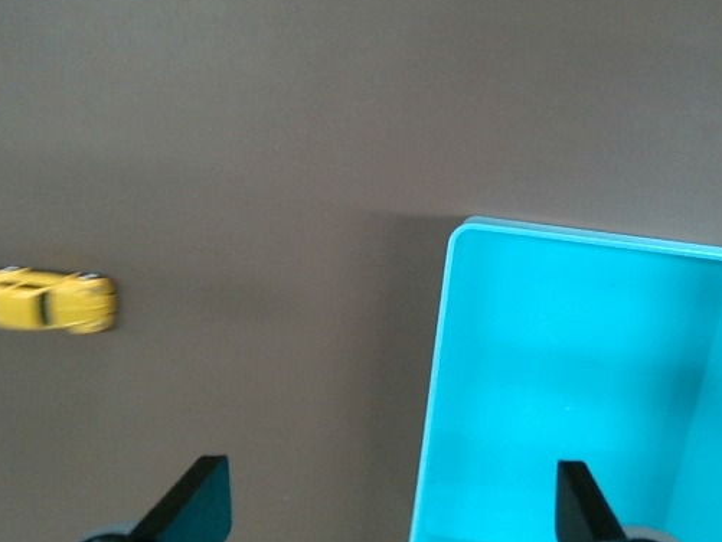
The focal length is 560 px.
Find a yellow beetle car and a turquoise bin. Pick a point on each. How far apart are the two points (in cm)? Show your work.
Yellow beetle car: pixel (16, 296), depth ≈ 43.4 cm
Turquoise bin: pixel (643, 359), depth ≈ 46.1 cm
Gap across the image ≈ 50.5 cm
Depth gap = 46.1 - 43.4 = 2.7 cm
Straight-line distance = √(gap across the image² + depth gap²) = √(50.5² + 2.7²) = 50.6 cm
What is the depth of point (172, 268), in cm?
46.2
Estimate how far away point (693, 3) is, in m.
0.40
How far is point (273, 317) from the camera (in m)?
0.47
